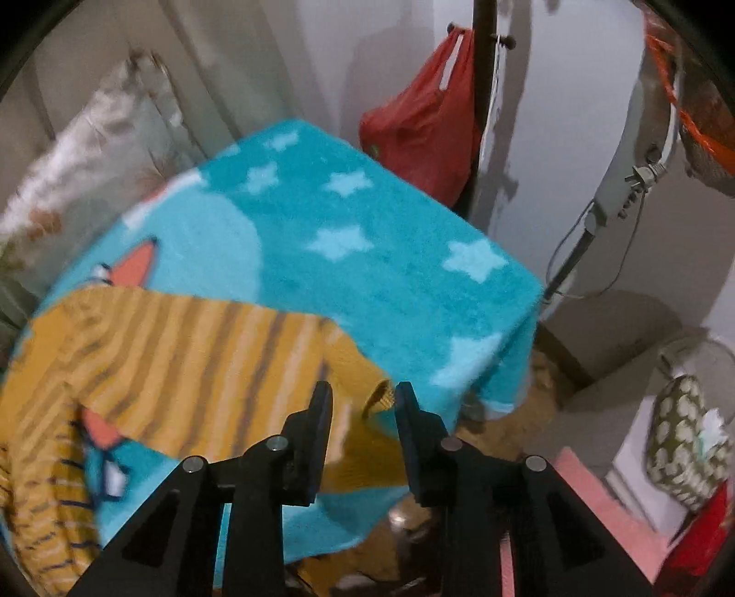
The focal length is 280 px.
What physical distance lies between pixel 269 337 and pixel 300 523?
13.9 centimetres

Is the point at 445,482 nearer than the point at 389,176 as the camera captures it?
Yes

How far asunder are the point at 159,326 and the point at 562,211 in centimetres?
83.9

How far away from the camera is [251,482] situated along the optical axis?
0.06 metres

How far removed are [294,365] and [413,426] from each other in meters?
0.12

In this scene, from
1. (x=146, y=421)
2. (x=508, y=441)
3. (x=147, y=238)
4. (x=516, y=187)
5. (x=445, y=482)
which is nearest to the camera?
(x=445, y=482)

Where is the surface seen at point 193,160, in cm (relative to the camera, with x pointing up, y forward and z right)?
(25.9, 35.7, -28.5)

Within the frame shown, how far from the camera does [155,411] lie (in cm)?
16.9

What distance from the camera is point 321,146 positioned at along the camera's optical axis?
0.35m

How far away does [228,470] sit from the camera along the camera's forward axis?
67mm

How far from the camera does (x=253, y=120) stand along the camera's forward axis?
0.38 metres

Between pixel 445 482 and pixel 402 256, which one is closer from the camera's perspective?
pixel 445 482

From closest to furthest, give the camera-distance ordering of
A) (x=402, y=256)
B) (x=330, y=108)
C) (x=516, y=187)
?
(x=402, y=256) → (x=330, y=108) → (x=516, y=187)

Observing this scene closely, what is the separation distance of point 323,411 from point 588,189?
0.74 m

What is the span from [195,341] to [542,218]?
81.5 centimetres

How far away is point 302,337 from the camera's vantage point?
205mm

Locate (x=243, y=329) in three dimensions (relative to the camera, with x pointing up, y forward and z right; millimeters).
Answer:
(-11, 209, -95)

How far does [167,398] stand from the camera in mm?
177

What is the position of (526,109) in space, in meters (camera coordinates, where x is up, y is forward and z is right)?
(0.496, 0.459, 0.393)

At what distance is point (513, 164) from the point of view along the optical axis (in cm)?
60.0

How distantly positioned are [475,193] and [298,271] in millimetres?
483

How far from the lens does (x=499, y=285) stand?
8.99 inches

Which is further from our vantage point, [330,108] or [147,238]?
[330,108]
